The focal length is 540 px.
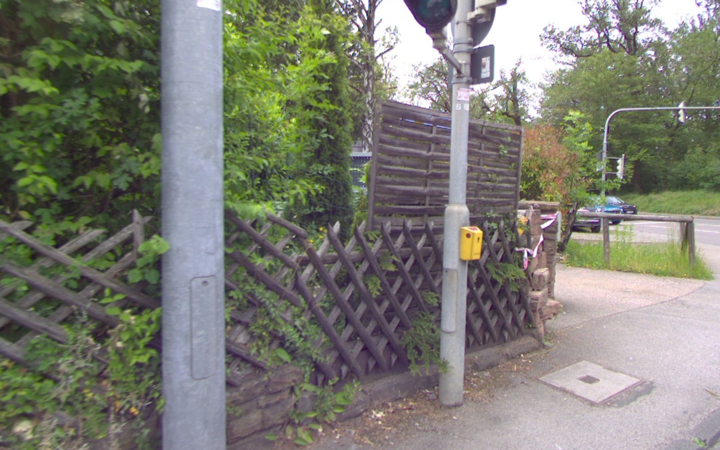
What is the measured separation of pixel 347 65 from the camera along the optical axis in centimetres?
471

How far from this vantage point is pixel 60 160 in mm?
2643

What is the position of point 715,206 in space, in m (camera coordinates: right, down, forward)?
(23.42, -1.21, 35.81)

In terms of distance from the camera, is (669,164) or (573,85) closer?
(669,164)

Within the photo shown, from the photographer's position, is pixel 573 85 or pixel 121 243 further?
pixel 573 85

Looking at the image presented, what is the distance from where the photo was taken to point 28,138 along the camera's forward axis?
8.07 feet

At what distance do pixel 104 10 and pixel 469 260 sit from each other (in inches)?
121

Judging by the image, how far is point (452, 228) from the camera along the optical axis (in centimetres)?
350

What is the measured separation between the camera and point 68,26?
91.8 inches

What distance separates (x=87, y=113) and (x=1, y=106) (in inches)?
12.8

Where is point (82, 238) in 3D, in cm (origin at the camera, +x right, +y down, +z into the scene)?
(-113, 5, 221)

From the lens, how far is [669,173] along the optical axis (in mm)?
48043

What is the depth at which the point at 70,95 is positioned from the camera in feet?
7.39

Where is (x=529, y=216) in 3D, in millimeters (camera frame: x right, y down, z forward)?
(1643, -84, 5280)

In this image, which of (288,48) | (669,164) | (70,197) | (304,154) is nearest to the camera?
(70,197)

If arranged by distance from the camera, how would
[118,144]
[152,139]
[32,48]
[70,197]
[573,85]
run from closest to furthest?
[32,48] < [118,144] < [70,197] < [152,139] < [573,85]

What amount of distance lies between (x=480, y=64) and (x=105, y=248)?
2.43 m

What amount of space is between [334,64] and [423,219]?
1.64 meters

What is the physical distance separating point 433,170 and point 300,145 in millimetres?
1158

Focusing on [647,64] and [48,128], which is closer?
[48,128]

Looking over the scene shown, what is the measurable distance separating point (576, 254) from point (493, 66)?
308 inches

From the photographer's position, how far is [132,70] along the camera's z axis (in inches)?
94.6

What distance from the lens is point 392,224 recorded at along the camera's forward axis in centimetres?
365
